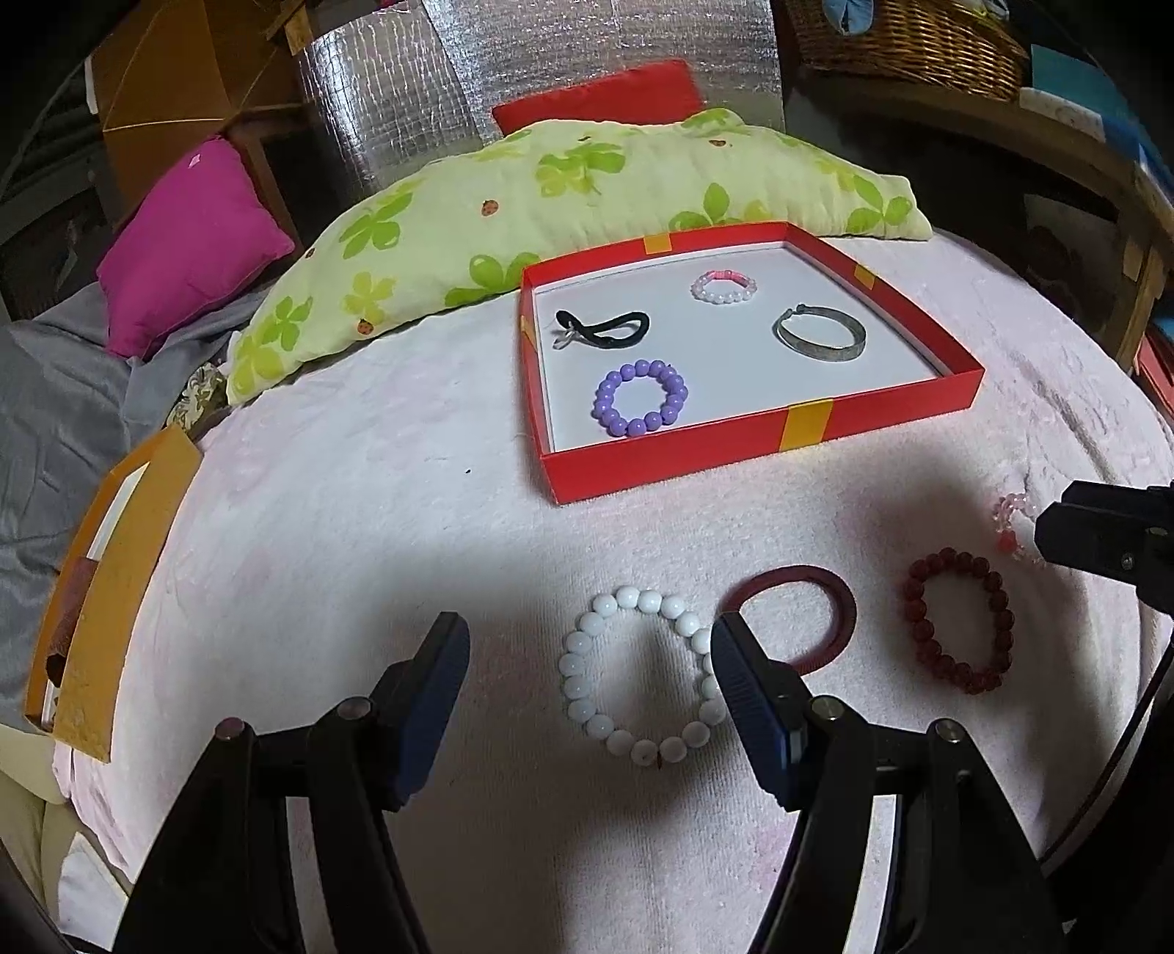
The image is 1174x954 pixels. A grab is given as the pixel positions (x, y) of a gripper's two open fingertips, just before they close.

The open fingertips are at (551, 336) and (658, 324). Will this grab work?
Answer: Yes

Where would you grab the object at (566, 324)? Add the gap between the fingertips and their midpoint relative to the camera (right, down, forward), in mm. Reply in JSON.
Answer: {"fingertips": [[551, 335], [658, 329]], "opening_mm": 77, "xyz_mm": [12, -119, 297]}

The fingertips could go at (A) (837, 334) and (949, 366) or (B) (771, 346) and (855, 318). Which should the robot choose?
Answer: B

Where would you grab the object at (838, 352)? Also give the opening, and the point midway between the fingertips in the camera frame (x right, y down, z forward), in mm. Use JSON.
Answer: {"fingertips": [[761, 322], [880, 349]], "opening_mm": 86, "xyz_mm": [157, -114, 258]}

